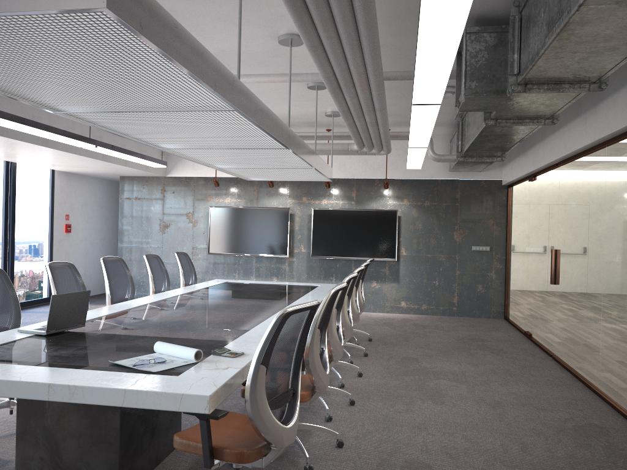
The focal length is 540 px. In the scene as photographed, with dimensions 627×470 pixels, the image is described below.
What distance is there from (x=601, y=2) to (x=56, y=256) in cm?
1022

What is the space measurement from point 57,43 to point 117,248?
1096 cm

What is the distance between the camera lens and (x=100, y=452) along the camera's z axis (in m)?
2.96

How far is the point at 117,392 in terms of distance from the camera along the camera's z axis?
100 inches

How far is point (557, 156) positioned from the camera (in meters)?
6.42

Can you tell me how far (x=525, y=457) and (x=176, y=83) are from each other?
3.31 meters

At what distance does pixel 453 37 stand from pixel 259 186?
822 cm

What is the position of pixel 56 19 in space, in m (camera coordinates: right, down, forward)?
(-1.01, -0.85, 2.13)

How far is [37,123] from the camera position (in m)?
5.46

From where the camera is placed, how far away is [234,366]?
2993 mm

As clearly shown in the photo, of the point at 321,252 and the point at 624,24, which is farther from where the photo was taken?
the point at 321,252

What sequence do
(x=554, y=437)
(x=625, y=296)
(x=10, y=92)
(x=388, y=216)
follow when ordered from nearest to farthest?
(x=10, y=92), (x=554, y=437), (x=625, y=296), (x=388, y=216)

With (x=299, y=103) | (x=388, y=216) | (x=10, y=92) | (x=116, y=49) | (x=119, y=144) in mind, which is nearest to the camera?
(x=116, y=49)

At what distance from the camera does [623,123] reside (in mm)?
4524

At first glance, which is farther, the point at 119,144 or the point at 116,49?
the point at 119,144

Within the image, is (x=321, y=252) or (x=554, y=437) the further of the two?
(x=321, y=252)

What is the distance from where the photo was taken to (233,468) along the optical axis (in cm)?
343

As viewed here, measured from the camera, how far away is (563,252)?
649cm

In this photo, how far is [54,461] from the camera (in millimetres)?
3003

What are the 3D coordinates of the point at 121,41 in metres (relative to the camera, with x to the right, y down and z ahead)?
(-0.83, -0.84, 2.36)

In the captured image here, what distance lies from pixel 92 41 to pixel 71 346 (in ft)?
6.39

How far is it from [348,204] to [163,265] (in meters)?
4.27

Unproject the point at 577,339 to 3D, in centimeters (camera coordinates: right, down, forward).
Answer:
(287, 114, 592)
